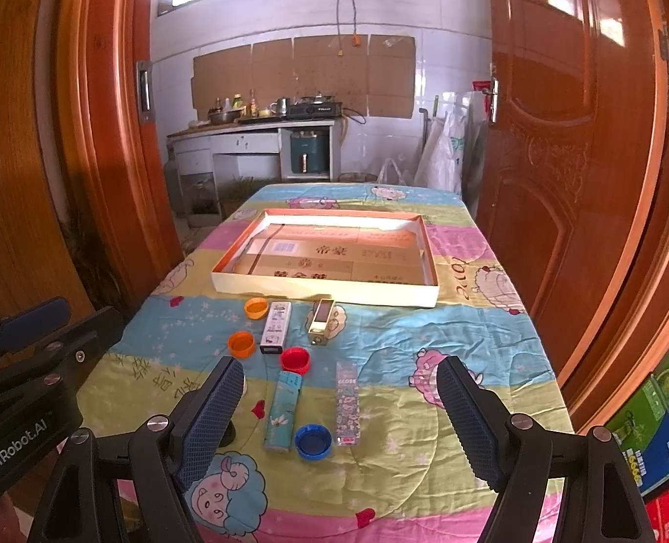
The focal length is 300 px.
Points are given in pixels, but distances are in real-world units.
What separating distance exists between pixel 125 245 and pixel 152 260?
0.064 m

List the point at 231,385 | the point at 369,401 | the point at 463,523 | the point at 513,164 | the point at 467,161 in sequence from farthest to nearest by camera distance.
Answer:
the point at 467,161, the point at 513,164, the point at 369,401, the point at 463,523, the point at 231,385

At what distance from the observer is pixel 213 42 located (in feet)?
5.922

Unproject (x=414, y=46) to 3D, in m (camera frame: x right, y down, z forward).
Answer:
(0.566, -1.639, 1.692)

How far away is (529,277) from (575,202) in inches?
11.64

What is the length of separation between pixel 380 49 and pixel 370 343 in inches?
87.88

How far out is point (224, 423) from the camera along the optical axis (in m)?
0.091

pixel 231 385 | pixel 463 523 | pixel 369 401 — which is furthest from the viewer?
pixel 369 401

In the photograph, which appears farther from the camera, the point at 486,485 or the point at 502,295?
the point at 502,295

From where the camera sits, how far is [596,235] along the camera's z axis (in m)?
0.442

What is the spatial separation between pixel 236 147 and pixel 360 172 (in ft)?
3.165

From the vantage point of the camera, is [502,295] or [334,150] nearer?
[502,295]

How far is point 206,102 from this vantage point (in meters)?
2.091

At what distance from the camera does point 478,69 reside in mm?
1696

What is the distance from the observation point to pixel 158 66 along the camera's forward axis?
192.3 cm

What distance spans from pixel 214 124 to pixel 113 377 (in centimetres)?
199.4

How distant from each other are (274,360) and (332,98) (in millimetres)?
1867

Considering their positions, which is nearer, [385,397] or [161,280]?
[385,397]

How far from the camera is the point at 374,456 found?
0.210 meters

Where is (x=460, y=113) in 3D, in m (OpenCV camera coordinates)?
(0.924, -1.186, 1.888)

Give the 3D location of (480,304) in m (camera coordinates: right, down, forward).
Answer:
(0.195, 0.043, 0.369)

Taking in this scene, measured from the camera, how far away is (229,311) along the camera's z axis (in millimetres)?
366

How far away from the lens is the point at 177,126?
7.313 feet
